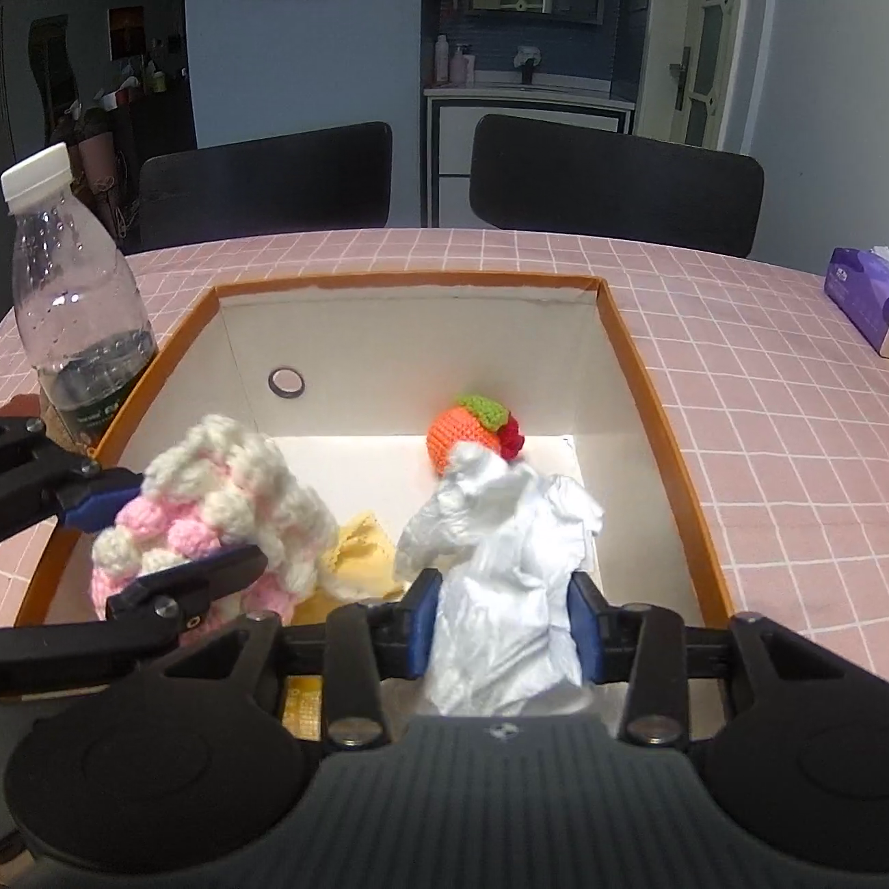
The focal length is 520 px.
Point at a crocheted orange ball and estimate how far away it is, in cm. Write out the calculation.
Position in the image: (455, 424)
Edge pixels: (426, 448), (484, 427)
Size in the image = sqrt((484 - 426)^2 + (448 - 427)^2) = 62 px
Real size ≈ 3.4 cm
Distance = focal length * real size / size in the image = 520 * 3.4 / 62 = 28.5 cm
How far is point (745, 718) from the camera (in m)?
0.061
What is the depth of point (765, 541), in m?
0.273
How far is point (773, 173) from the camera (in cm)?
77.2
